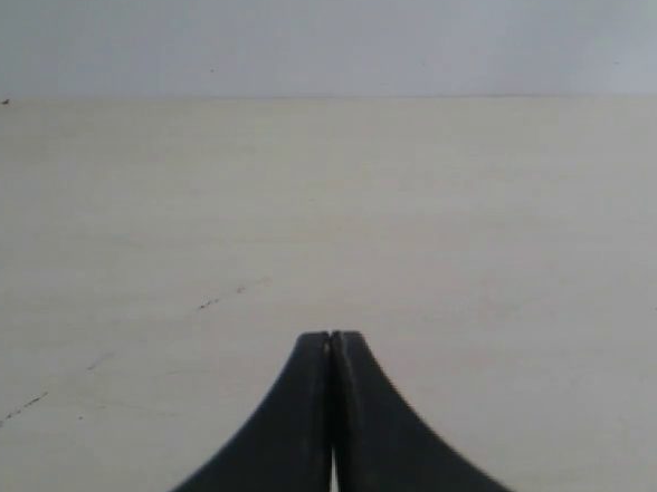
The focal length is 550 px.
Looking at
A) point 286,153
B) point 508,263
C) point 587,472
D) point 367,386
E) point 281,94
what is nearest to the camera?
point 367,386

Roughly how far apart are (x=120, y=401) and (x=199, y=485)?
274 mm

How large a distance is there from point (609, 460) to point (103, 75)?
23.46 inches

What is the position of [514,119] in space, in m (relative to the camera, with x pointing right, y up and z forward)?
(0.216, 0.147, 0.638)

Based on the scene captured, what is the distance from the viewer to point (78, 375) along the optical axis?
0.33 meters

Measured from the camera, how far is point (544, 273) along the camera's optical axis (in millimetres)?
418

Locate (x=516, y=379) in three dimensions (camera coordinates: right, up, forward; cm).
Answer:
(11.3, -8.1, 33.8)

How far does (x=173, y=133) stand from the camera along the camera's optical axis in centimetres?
57.5

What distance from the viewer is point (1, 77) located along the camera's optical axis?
1.977 feet

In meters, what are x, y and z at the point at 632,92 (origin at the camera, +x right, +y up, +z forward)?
(0.397, 0.202, 0.722)

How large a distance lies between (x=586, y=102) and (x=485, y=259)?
381 millimetres

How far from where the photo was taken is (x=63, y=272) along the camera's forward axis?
1.295 ft

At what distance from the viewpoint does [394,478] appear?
2.63 inches

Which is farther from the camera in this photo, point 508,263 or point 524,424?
point 508,263

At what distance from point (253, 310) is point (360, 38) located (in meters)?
0.39

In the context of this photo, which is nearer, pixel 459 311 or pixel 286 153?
pixel 459 311

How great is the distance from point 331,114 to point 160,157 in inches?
8.06

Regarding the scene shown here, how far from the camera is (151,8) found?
578 millimetres

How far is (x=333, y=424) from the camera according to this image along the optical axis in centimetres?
10.0

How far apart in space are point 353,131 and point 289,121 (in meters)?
0.07

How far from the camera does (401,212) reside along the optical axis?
47.5 cm

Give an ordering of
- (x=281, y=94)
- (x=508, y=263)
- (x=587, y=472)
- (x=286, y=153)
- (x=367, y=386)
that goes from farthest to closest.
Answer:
1. (x=281, y=94)
2. (x=286, y=153)
3. (x=508, y=263)
4. (x=587, y=472)
5. (x=367, y=386)

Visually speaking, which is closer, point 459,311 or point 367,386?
point 367,386
